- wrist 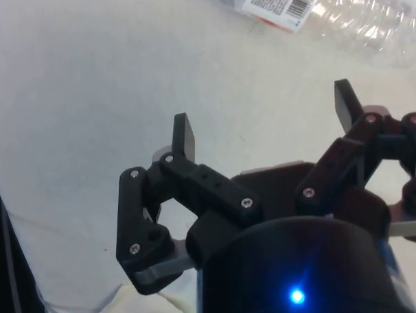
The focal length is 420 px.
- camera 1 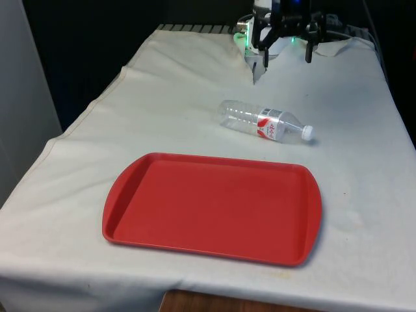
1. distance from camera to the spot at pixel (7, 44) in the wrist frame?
400 millimetres.
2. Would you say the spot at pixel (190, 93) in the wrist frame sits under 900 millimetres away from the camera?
Yes.
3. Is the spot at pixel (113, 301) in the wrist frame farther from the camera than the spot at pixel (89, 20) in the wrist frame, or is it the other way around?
The spot at pixel (113, 301) in the wrist frame.
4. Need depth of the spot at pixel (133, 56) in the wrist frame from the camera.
408 millimetres.
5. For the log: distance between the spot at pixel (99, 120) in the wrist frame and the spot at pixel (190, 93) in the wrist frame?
106 millimetres.
